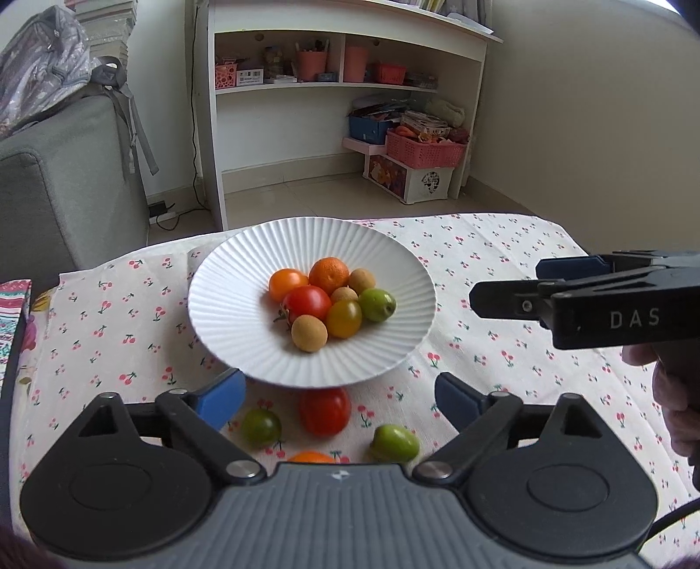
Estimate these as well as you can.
Comparing the red tomato near (x=306, y=302) with the dark green tomato near (x=260, y=427), the object at greater depth is the red tomato.
Measured in 3D, the distance from the red tomato near (x=306, y=302) to the yellow tomato near (x=344, y=318) is 33 mm.
The vector from the cherry-print cloth near (x=481, y=262) to the orange near (x=328, y=275) has a length of 217 mm.
The depth of the cherry-print cloth near (x=481, y=262) is 389 mm.
The actual distance between the brown kiwi near (x=309, y=332) and the dark green tomato near (x=260, y=427) is close to 78 mm.
